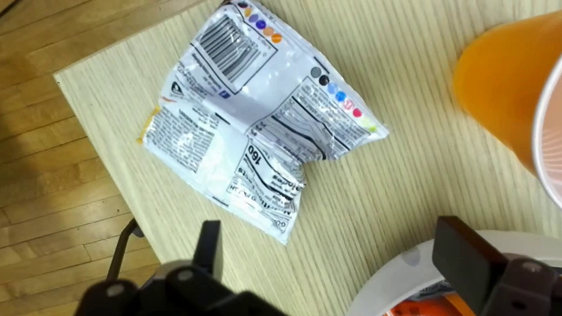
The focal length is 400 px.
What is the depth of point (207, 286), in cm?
10.6
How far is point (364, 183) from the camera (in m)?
0.276
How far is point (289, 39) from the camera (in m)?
0.224
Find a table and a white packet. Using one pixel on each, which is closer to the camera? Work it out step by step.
Table: pixel (397, 178), depth ≈ 27.2 cm
White packet: pixel (250, 115), depth ≈ 21.7 cm
Depths: 21.7 < 27.2
Answer: white packet
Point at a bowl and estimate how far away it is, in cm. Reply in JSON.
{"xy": [399, 275], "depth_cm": 22.5}
